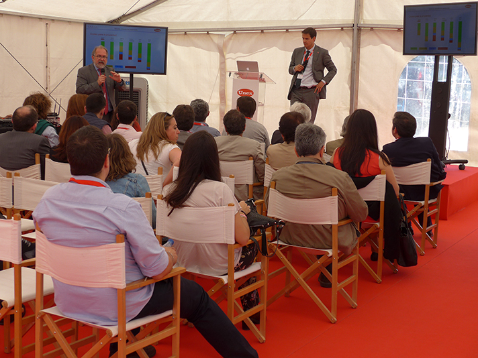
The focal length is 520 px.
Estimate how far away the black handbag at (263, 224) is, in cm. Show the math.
Edges: (249, 198), (271, 256)
Real size ~ 32.3 cm
Size in pixels = sqrt((271 - 249)**2 + (256 - 198)**2) = 62 px
Depth = focal length * real size / size in pixels = 520 * 32.3 / 62 = 270.9 cm
